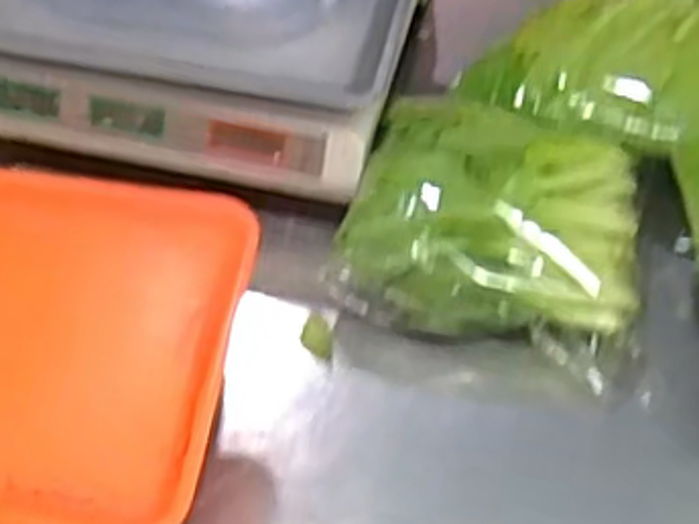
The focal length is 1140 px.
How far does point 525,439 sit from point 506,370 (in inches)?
2.18

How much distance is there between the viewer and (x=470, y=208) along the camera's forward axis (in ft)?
2.491

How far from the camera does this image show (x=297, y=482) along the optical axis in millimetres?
701

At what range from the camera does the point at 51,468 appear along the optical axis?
0.572 m

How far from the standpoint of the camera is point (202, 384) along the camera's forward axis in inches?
23.66

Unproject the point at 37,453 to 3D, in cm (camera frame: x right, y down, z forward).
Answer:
(-16.2, 10.0, 58.1)

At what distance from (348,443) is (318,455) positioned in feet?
0.069

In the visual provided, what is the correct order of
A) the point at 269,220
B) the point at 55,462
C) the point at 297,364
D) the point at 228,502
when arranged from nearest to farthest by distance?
the point at 55,462 → the point at 228,502 → the point at 297,364 → the point at 269,220

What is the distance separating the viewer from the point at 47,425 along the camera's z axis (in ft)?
1.959

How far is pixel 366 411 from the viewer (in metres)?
0.738

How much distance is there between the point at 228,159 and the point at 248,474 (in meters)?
0.234

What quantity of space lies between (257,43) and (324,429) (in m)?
0.276

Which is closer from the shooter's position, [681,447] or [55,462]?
[55,462]

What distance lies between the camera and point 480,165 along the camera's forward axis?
31.07 inches

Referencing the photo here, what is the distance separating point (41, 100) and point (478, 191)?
323 millimetres

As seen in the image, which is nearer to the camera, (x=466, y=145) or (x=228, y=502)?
(x=228, y=502)

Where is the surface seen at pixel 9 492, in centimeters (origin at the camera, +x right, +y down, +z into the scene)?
(-17.1, 11.6, 56.2)

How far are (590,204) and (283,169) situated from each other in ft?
0.700

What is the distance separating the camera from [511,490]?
0.695 m

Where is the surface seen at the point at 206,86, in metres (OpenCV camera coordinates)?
(-0.102, -0.124, 0.800)

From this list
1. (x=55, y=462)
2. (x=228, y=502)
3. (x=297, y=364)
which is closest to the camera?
(x=55, y=462)

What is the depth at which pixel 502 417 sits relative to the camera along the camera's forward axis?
0.732 metres
